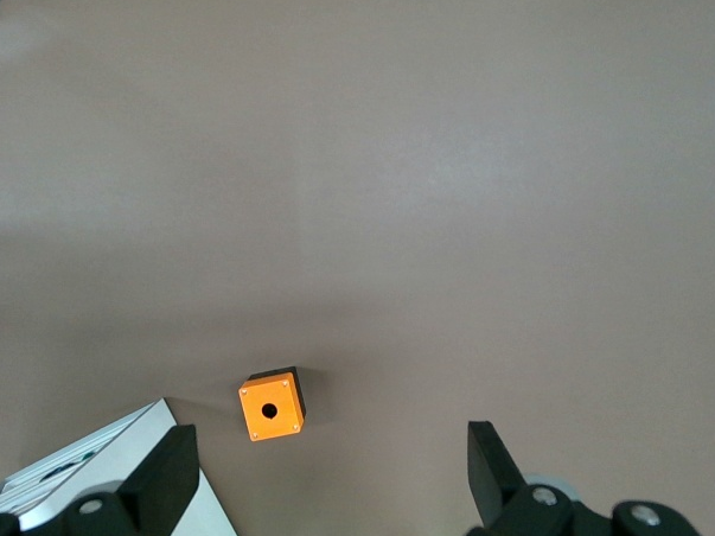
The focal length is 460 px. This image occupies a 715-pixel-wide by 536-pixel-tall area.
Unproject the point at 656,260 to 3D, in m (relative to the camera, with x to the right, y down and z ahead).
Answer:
(0.436, -0.011, 0.659)

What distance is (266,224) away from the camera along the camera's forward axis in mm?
675

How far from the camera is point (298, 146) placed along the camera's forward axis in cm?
66.3

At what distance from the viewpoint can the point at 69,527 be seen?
10.0 centimetres

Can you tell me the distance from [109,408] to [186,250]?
277mm

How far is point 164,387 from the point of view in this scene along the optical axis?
0.704 metres

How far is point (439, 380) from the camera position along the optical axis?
27.12 inches

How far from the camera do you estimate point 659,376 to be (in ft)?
2.215

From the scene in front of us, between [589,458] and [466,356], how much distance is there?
24.8 cm

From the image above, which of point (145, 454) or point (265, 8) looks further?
point (265, 8)

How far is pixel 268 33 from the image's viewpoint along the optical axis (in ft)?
2.128

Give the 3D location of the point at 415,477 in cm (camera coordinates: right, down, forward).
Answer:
(8.9, 32.2, 70.5)

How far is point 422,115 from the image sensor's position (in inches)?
25.68

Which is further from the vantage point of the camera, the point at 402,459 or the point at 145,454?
the point at 402,459

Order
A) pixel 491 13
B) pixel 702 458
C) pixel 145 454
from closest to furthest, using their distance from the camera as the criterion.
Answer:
pixel 145 454 → pixel 491 13 → pixel 702 458

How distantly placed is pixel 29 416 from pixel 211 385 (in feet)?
0.972

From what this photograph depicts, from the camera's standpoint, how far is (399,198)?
665mm

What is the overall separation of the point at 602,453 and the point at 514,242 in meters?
0.352

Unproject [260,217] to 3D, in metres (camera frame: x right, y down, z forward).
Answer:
(-0.143, -0.074, 0.675)

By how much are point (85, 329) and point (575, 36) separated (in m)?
0.837

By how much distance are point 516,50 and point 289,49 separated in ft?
1.053

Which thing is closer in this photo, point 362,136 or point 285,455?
point 362,136

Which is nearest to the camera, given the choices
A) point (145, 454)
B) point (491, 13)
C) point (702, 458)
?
point (145, 454)
